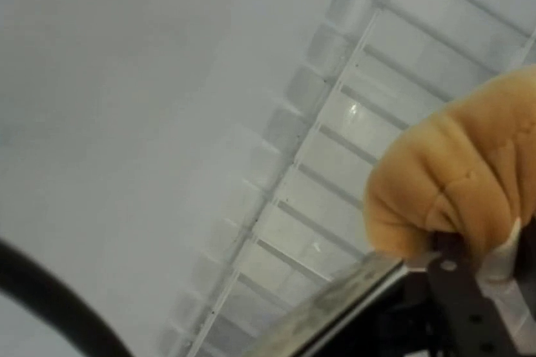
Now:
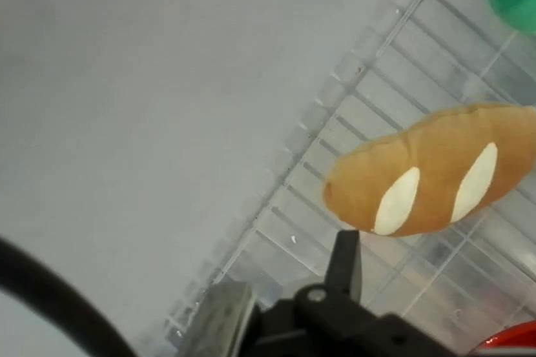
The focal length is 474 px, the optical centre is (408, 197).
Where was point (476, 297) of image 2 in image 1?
out of view
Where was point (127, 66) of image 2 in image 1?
[49, 15]
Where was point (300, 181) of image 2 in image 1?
[320, 156]
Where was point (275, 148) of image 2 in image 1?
[275, 108]
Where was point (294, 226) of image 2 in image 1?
[315, 227]
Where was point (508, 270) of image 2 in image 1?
out of view
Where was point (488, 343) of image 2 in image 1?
out of view
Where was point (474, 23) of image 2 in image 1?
out of view
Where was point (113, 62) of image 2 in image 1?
[30, 11]
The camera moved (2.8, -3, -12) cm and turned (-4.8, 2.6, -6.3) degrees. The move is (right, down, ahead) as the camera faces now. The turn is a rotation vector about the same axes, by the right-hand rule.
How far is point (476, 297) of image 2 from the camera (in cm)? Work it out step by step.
Same point in image 1: out of view, so can't triangulate
Depth ≈ 33.2 cm
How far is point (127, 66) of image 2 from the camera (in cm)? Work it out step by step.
Same point in image 1: (49, 15)
Lens distortion: small
Corrected for the turn = (49, 15) rotated by (4.8, -2.6, 6.3) degrees = (24, -83)
Parallax in y = -83 − 66 = -149 px
Pixels from centre = -83 − 197 = -280 px
Depth = (focal length × move down − pixels from centre × move ahead) ÷ parallax = (474 × (-3) − (-280) × (-12)) ÷ (-149) = (-1422 − 3360) ÷ (-149) = -4782 ÷ (-149) = 32.1 cm
